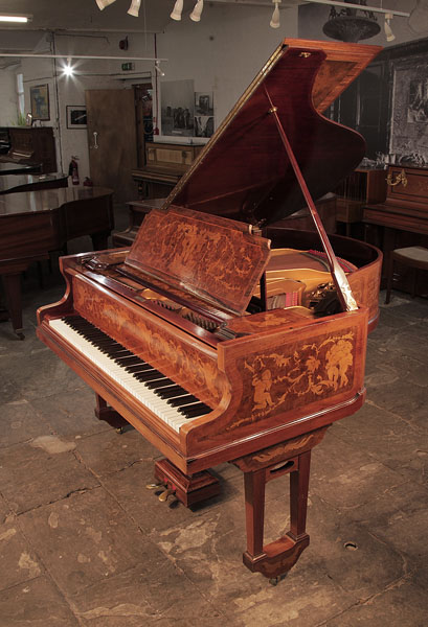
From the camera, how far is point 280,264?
331 centimetres

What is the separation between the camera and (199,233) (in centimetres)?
248

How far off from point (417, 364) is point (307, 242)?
1207 mm

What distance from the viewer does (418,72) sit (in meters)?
5.89

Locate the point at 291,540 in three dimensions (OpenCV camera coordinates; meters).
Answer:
(0.30, 0.88, 2.29)

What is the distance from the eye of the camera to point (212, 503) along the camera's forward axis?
2.75 metres

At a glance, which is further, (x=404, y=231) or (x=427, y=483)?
(x=404, y=231)

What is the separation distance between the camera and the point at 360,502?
9.01 ft

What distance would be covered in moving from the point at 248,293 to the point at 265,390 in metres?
0.41

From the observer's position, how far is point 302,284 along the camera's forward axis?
9.50ft

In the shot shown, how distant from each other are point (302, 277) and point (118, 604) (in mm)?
1718

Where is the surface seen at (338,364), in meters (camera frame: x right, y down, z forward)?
(0.43, 0.18, 2.06)

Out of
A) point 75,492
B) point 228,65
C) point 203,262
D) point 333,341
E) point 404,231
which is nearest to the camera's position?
point 333,341

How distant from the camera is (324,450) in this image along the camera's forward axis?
317cm

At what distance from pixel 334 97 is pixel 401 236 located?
12.4 feet

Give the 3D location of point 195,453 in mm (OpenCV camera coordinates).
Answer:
(-56, 419, 1788)

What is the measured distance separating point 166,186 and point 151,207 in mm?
3234

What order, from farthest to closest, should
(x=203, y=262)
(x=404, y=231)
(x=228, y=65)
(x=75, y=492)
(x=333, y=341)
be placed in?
(x=228, y=65) → (x=404, y=231) → (x=75, y=492) → (x=203, y=262) → (x=333, y=341)

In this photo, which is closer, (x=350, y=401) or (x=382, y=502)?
(x=350, y=401)

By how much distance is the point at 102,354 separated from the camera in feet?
8.02

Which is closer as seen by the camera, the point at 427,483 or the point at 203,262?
the point at 203,262

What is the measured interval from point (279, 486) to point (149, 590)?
0.89 metres

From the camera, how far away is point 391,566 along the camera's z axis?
2.33 metres
